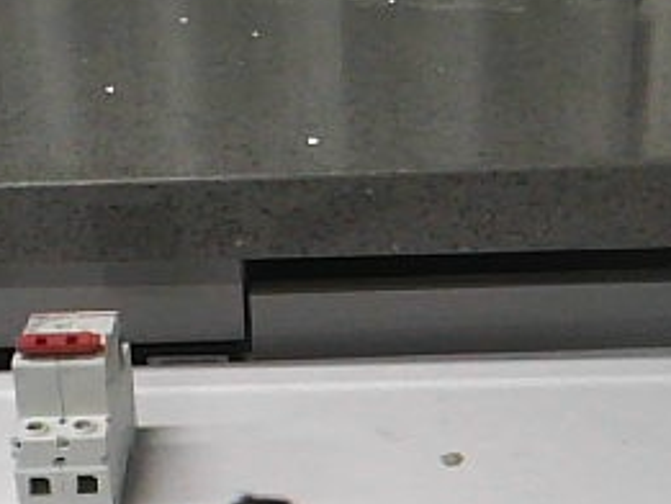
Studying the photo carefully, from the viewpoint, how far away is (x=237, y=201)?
54.5 cm

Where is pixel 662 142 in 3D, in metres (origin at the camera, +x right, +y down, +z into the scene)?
(0.142, -0.048, 0.572)

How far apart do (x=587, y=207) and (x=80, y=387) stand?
9.09 inches

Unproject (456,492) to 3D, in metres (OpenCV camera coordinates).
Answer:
(0.046, 0.091, 0.488)

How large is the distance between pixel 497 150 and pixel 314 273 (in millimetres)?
99

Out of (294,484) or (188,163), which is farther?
(188,163)

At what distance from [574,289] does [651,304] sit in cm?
3.6

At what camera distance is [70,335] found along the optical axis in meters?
0.456

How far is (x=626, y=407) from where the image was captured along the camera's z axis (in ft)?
1.790

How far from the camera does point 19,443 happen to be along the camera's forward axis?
44.9cm

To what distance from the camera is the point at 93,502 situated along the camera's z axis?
0.459m

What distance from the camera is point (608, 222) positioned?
554mm

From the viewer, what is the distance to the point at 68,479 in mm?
454

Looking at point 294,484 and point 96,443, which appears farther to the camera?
point 294,484

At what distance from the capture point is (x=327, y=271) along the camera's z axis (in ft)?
1.923

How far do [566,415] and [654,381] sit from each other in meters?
0.049

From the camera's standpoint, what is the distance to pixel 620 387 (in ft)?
1.844

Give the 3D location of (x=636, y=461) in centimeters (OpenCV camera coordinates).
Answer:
(11.6, 8.1, 50.5)

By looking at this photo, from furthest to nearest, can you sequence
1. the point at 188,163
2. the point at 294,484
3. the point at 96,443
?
the point at 188,163
the point at 294,484
the point at 96,443

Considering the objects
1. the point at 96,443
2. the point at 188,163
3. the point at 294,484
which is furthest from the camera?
the point at 188,163

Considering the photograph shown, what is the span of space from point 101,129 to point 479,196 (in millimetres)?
192

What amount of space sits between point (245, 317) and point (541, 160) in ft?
0.496
